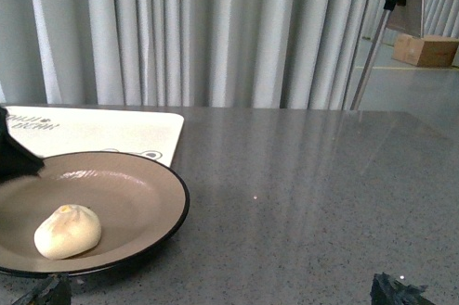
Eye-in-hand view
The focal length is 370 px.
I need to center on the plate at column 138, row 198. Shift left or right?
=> Left
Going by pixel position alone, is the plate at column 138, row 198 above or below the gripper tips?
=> Above
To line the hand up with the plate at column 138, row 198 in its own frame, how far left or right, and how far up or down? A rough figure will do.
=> 6 centimeters left; 14 centimeters down
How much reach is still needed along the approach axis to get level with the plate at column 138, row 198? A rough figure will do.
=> Around 28 centimeters
